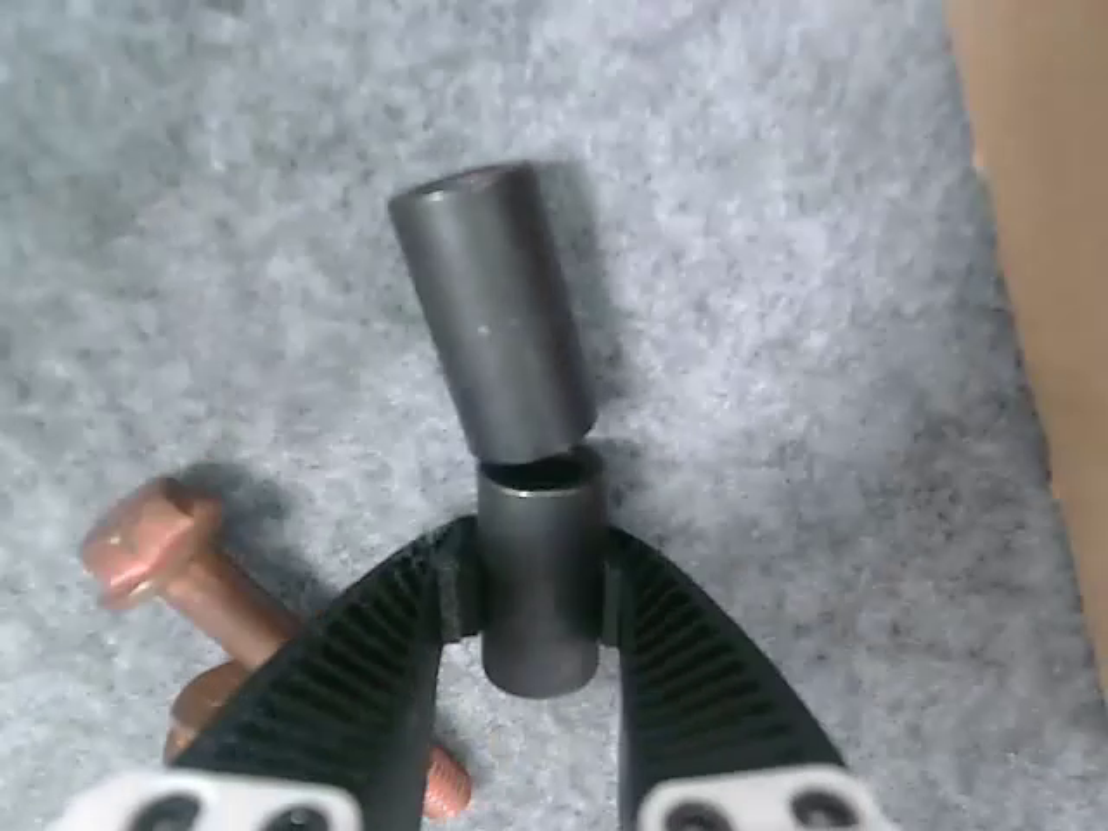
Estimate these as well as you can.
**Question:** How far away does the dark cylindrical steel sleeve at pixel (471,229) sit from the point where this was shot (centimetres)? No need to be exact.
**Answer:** 9 centimetres.

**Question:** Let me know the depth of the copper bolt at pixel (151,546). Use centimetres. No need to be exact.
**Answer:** 10 centimetres.

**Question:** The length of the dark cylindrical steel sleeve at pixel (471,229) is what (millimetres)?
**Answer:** 35 millimetres.

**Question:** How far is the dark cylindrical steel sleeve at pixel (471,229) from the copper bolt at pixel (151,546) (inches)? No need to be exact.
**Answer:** 2 inches.

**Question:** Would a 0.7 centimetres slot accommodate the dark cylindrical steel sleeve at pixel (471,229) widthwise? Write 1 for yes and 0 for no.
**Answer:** 0

